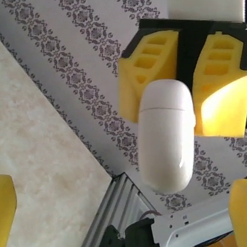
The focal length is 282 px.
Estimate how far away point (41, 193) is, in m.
0.55
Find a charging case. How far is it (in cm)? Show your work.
Location: (168, 137)
Endpoints: (166, 79), (166, 194)
Size in pixels = 194 − 79 = 115 px
True size ≈ 4.3 cm
Depth = focal length × true size / size in pixels = 282 × 4.3 / 115 = 10.5 cm
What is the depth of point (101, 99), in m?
0.81
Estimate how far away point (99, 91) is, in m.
0.81
